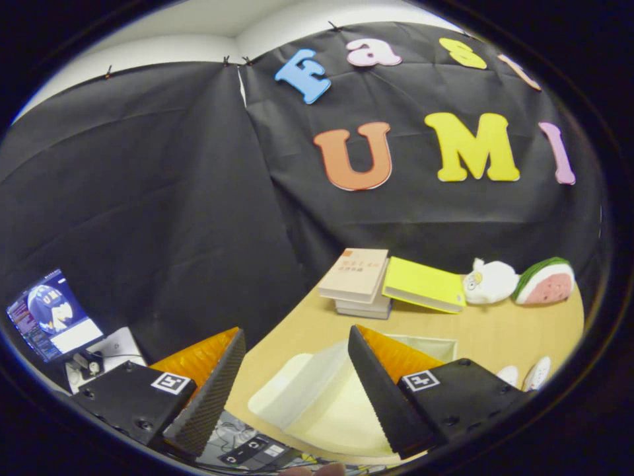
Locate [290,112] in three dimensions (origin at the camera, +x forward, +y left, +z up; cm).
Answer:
(81.7, 10.7, 66.7)

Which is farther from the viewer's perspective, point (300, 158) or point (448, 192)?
point (300, 158)

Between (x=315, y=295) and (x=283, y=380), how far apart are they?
38.5 cm

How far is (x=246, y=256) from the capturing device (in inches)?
34.09

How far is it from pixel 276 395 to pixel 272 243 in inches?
29.08

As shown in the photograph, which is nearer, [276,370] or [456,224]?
[276,370]

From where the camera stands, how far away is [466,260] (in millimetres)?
719

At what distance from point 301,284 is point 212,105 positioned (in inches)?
44.20

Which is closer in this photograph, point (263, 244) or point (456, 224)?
point (456, 224)

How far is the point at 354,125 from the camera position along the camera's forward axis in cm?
73.4

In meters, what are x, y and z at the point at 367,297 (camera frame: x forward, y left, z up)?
(0.531, -0.136, -0.179)

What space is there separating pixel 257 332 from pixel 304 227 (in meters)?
0.620

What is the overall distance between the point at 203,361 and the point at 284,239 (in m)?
0.923

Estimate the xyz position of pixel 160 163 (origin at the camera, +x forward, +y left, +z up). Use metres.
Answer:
(0.597, 0.581, 0.333)

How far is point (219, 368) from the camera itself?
0.260 feet

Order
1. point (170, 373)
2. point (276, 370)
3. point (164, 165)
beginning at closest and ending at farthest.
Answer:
point (170, 373)
point (276, 370)
point (164, 165)

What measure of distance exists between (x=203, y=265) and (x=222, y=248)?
0.378 feet

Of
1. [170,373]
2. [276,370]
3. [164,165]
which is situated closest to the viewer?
[170,373]

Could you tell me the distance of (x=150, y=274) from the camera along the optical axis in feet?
1.935

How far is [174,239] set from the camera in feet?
2.175

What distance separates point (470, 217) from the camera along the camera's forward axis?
663mm

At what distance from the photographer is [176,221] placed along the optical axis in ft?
2.182

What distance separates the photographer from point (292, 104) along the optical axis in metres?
0.795
